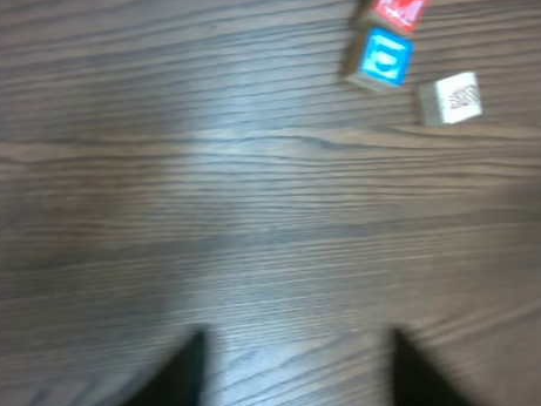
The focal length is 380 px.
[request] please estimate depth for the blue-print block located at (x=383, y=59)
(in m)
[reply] Roughly 0.247 m.
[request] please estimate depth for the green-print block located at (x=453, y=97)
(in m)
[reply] Roughly 0.266 m.
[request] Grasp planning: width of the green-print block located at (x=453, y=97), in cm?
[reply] Roughly 4.0 cm.
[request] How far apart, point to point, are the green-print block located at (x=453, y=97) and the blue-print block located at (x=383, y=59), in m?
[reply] Roughly 0.061 m.
